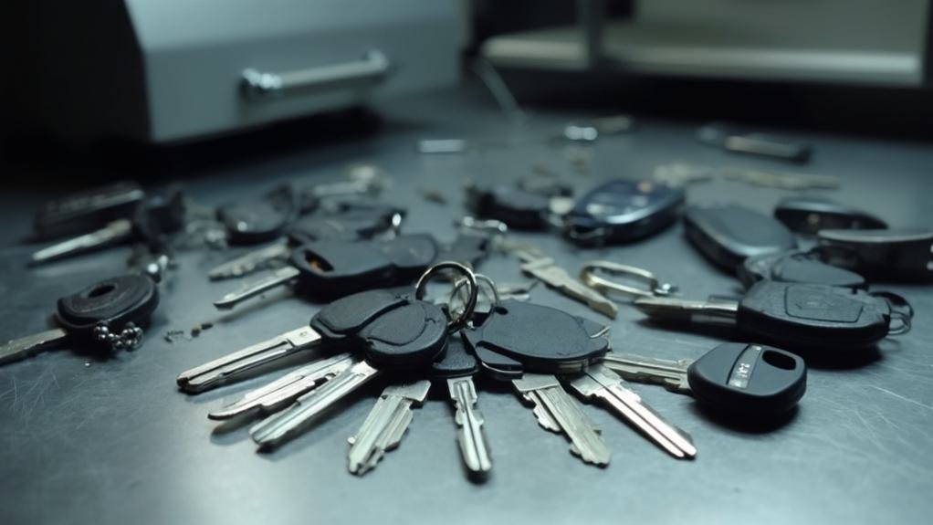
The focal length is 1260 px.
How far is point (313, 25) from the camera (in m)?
0.591
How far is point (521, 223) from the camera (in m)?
0.508
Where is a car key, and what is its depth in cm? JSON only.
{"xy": [791, 314], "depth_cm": 38.6}
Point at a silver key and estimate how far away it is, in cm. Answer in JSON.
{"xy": [286, 388], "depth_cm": 37.4}
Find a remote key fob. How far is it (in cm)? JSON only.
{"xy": [623, 212], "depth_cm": 49.0}
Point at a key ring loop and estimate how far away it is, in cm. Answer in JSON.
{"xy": [621, 288], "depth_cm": 43.3}
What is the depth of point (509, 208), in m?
0.509
